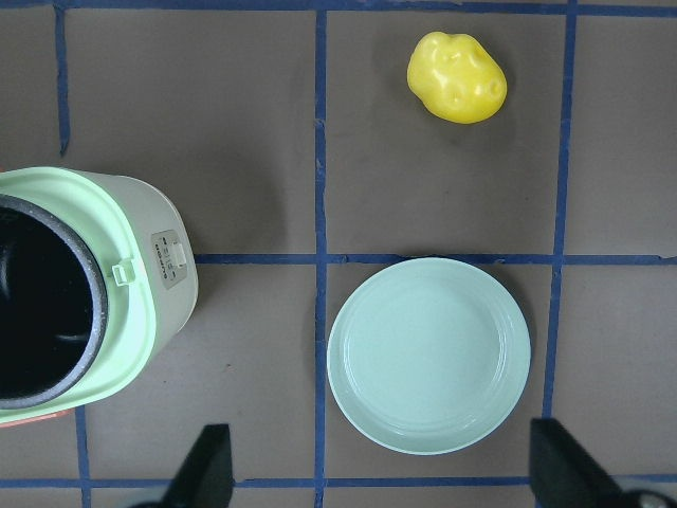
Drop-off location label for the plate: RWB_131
[request] Of the small grey panel seen at <165, 260> and the spot at pixel <262, 394>, which sits deeper in the scene? Use a full sentence.
[reply] Between the small grey panel seen at <165, 260> and the spot at pixel <262, 394>, the greater distance from the camera belongs to the spot at pixel <262, 394>.
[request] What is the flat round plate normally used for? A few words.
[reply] serving food
[request] Checking: how far is the small grey panel seen at <165, 260> from the spot at pixel <88, 447>? Use a full sentence.
[reply] From the small grey panel seen at <165, 260> to the spot at pixel <88, 447> it is 27.0 cm.
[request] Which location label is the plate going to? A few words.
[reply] RWB_131
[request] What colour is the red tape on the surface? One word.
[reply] Blue
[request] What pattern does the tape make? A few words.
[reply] a grid of lines
